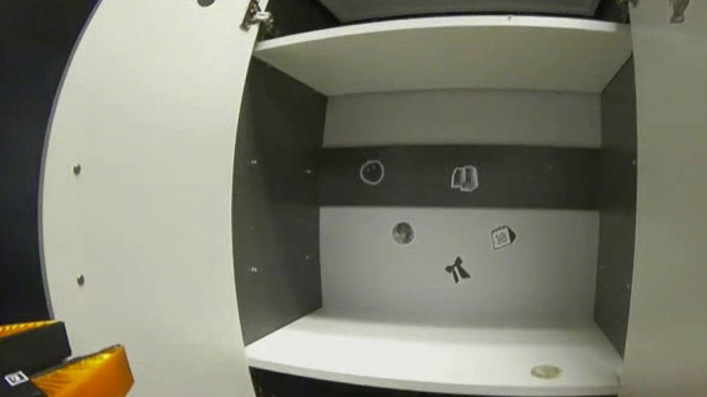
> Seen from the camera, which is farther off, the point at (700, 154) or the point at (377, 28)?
the point at (377, 28)
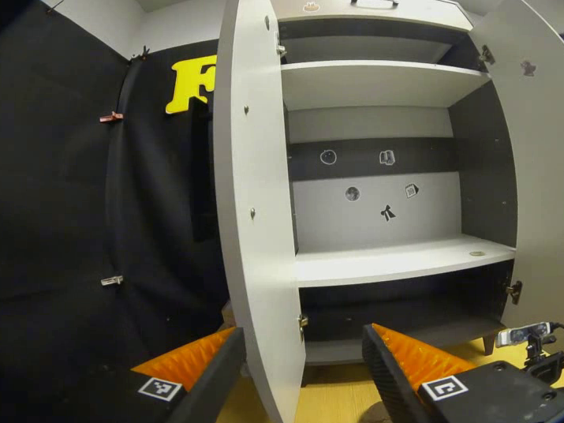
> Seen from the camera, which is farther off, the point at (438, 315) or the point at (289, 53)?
the point at (289, 53)
